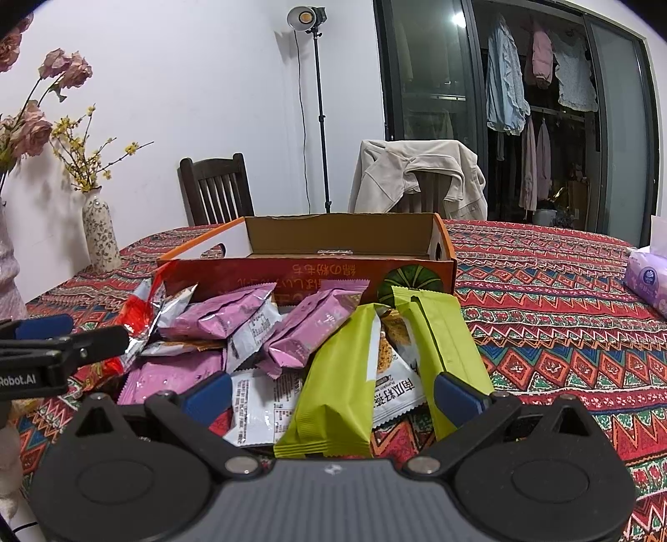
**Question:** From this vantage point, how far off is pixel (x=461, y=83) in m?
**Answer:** Maybe 1.58 m.

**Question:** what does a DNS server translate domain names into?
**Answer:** IP addresses

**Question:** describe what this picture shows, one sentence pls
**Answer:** A black gripper faces a pile of pink, green and white snack packets in front of an open cardboard box on a table with a patterned red cloth, with chairs, a lamp stand and an open wardrobe behind.

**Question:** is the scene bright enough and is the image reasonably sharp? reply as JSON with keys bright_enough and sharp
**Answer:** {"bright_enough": true, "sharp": true}

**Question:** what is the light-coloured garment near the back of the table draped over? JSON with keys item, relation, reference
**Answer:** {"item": "light-coloured garment", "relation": "draped over", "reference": "chair"}

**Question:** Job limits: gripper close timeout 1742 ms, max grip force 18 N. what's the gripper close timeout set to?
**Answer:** 1742 ms

